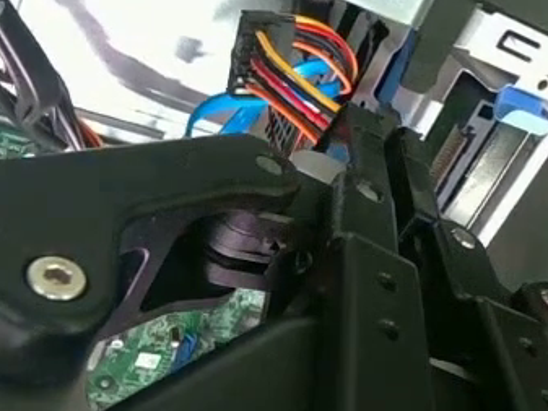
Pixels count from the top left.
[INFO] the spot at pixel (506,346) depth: 9cm.
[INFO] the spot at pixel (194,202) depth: 10cm.
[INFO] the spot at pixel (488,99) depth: 18cm.
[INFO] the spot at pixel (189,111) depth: 34cm.
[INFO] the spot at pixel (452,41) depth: 15cm.
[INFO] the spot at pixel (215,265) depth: 11cm.
